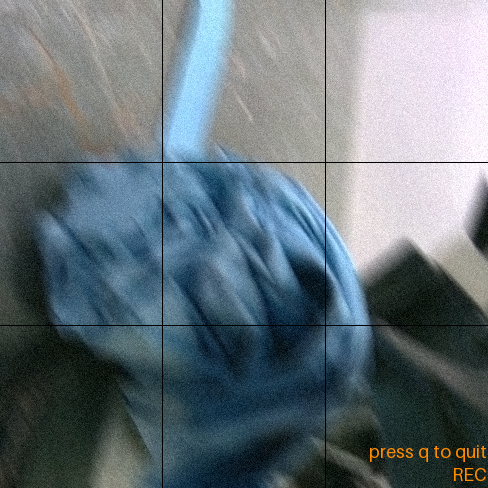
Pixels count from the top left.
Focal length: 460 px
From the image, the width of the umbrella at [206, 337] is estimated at six centimetres.
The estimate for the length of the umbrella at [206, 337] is ten centimetres.
